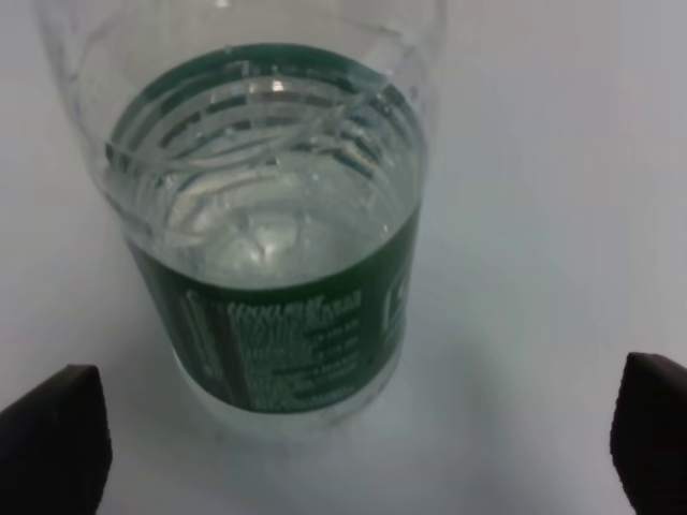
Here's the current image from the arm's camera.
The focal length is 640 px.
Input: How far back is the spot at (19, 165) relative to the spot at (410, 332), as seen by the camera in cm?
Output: ~3.9 cm.
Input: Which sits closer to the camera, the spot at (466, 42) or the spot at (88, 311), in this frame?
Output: The spot at (88, 311).
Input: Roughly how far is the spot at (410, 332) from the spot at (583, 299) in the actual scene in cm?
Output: ~5.2 cm.
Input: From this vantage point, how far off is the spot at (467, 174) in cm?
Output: ~21.8 cm.
